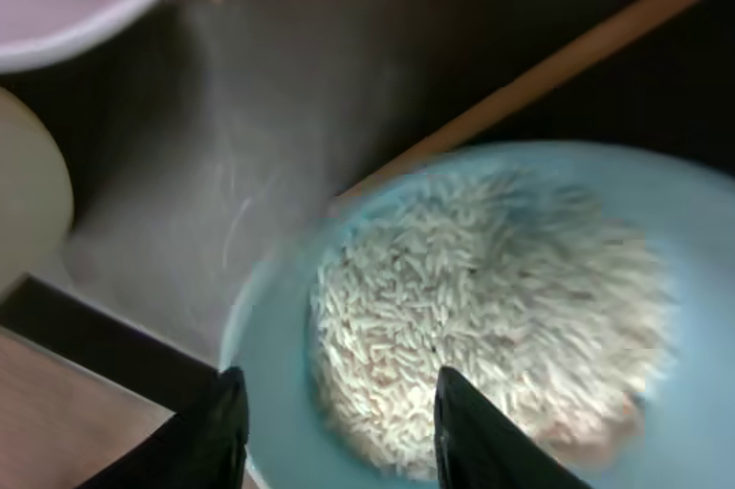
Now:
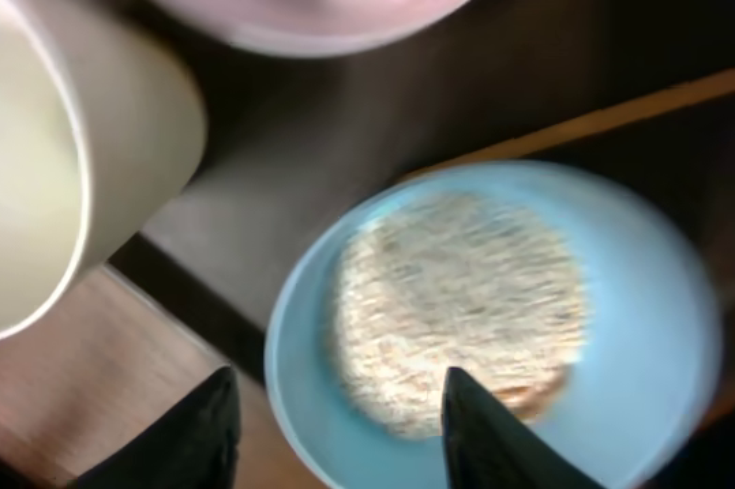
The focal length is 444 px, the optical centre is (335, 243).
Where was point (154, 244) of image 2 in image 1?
[66, 295]
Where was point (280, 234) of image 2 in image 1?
[190, 261]
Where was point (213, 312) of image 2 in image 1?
[151, 355]
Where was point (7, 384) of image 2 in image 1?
out of view
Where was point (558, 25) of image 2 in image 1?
out of view
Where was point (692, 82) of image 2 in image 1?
out of view
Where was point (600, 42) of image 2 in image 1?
out of view
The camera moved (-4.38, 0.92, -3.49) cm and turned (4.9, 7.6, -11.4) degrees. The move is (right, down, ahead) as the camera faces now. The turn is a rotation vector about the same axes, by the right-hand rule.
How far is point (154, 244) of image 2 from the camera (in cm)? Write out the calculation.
Match in image 1: (66, 295)
Lens distortion: small
Without the rotation = (66, 295) rotated by (-4.9, -7.6, 11.4) degrees = (-35, 274)
Disparity in x = -35 - 154 = -189 px
Pixels from centre = -35 - 335 = -370 px
Depth = (focal length * move right - pixels from centre * move ahead) / disparity = (444 * (-4.38) - (-370) * (-3.49)) / (-189) = (-1944.72 - 1291.3) / (-189) = -3236.02 / (-189) = 17.1 cm
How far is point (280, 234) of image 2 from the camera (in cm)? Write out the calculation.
Match in image 1: (190, 261)
Lens distortion: small
Without the rotation = (190, 261) rotated by (-4.9, -7.6, 11.4) degrees = (116, 264)
Disparity in x = 116 - 280 = -164 px
Pixels from centre = 116 - 335 = -219 px
Depth = (focal length * move right - pixels from centre * move ahead) / disparity = (444 * (-4.38) - (-219) * (-3.49)) / (-164) = (-1944.72 - 764.31) / (-164) = -2709.03 / (-164) = 16.5 cm
